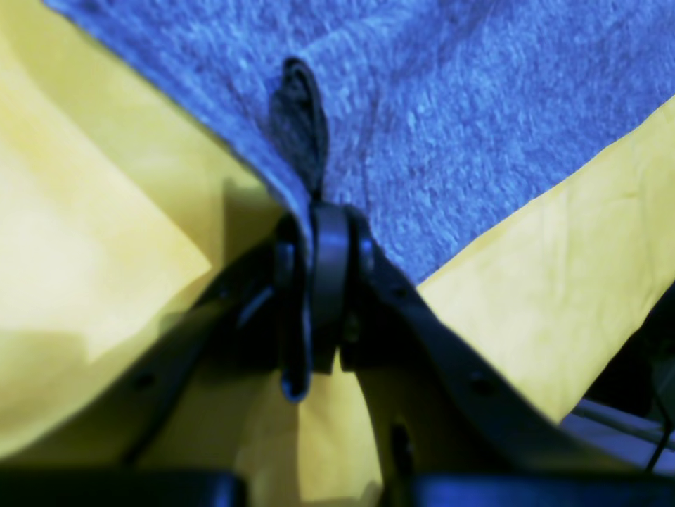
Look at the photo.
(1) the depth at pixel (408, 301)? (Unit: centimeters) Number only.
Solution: 8.5
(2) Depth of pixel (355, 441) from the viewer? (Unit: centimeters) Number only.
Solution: 14.1
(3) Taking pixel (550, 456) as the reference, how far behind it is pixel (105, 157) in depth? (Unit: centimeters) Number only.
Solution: 4.0
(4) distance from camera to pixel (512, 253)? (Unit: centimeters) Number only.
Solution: 17.3
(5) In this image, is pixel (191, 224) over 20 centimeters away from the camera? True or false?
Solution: False
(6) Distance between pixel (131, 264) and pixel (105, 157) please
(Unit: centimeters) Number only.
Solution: 2.7
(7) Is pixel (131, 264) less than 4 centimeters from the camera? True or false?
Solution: False
